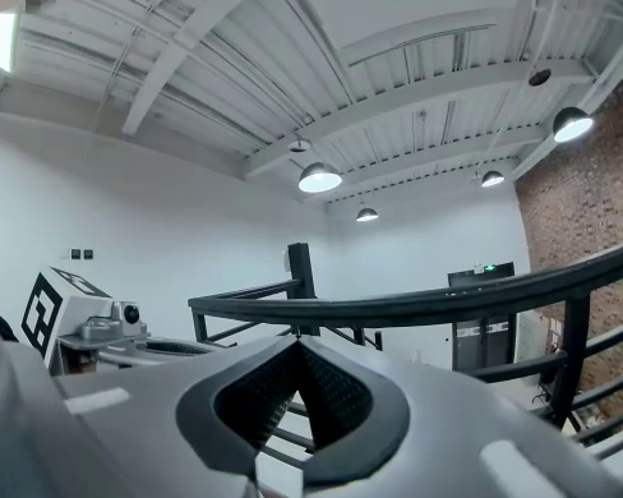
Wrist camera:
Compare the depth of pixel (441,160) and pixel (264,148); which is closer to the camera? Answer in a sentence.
The closer one is pixel (264,148).
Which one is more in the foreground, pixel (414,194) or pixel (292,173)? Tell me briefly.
Should be pixel (292,173).
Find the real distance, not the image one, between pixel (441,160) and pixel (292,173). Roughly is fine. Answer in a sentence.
That's roughly 307 centimetres.
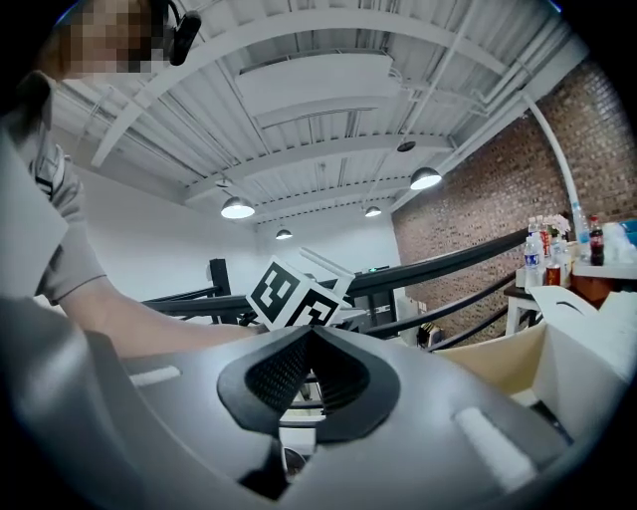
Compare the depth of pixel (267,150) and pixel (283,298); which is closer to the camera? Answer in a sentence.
The closer one is pixel (283,298).
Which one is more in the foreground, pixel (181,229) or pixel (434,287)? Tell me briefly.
Should be pixel (181,229).
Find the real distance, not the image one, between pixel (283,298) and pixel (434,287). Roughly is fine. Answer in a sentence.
That's roughly 515 centimetres.
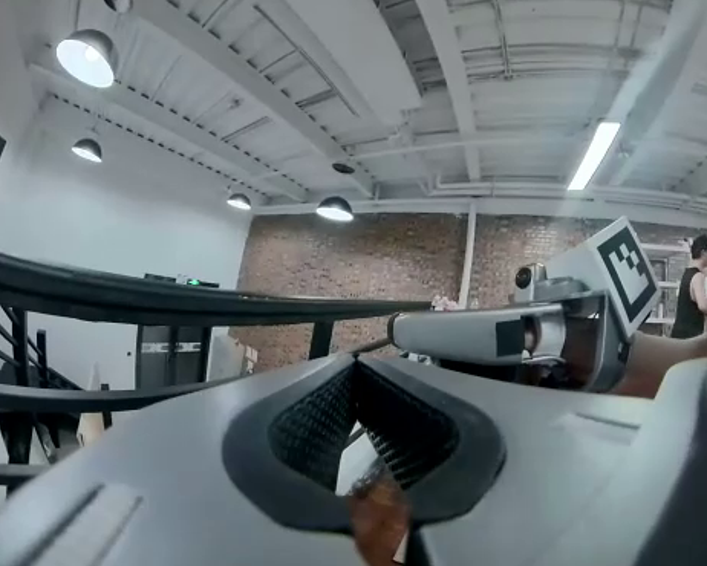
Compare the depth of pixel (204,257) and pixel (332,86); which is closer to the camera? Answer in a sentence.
The closer one is pixel (332,86).
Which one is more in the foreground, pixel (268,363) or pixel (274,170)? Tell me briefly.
Should be pixel (274,170).
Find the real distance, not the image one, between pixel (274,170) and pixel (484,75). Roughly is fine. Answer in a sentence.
That's roughly 412 centimetres.
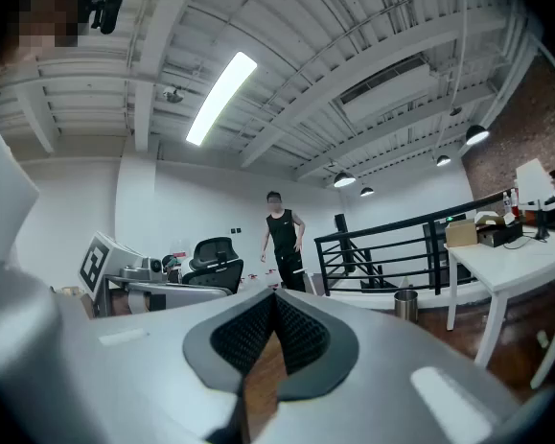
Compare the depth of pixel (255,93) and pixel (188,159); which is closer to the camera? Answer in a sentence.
The closer one is pixel (255,93).
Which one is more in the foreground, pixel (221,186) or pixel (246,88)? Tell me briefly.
Should be pixel (246,88).
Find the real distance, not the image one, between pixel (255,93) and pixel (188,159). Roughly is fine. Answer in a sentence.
That's roughly 160 centimetres.
